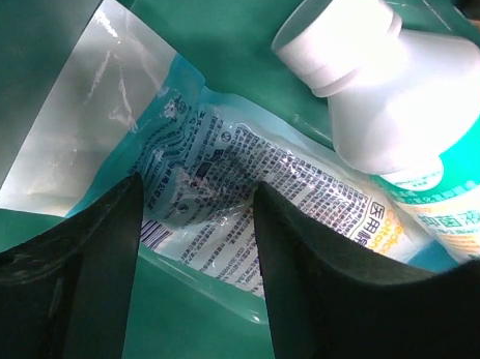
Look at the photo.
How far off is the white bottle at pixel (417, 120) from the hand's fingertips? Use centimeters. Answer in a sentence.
From the fingertips, the distance to the white bottle at pixel (417, 120) comes to 7.8 cm.
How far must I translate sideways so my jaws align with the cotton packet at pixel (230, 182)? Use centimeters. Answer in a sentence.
The TCP must translate sideways to align with the cotton packet at pixel (230, 182), by 1.2 cm right.
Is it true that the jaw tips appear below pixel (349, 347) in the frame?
No.
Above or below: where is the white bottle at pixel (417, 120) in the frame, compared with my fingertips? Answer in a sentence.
In the frame, the white bottle at pixel (417, 120) is above the fingertips.
